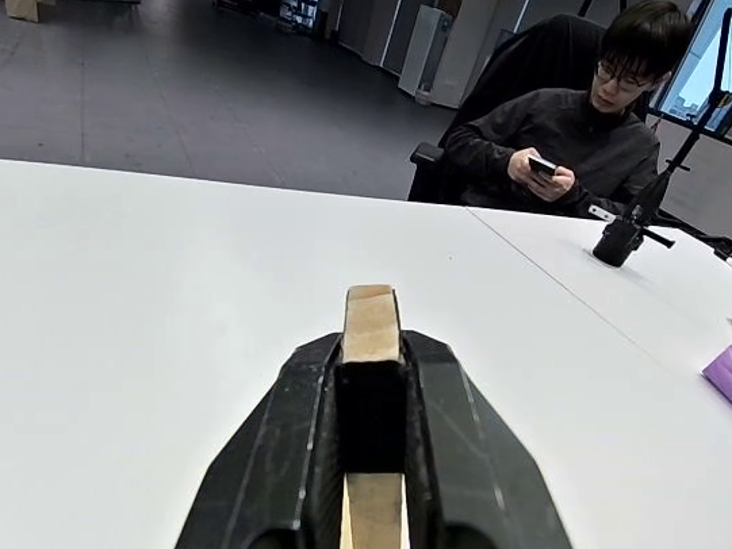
How far away does pixel [33, 517] sit from the point where this was shot?
A) 27 millimetres
B) 159 millimetres
C) 49 millimetres
D) 88 millimetres
Answer: B
Is pixel [46, 391] less than 300 millimetres out from the lens?
A) No
B) Yes
Answer: B
Pixel [464, 253] closer than 1000 millimetres to the lens?
A) No
B) Yes
Answer: B
is pixel [604, 56] nearer to camera compared to pixel [654, 187]
A) Yes
B) No
Answer: B
From where this photo was taken, how far away is pixel [704, 546]?
A) 116 millimetres
B) 235 millimetres
Answer: B
How far back from the lens is pixel [723, 404]?
A) 380 millimetres
B) 202 millimetres
Answer: A
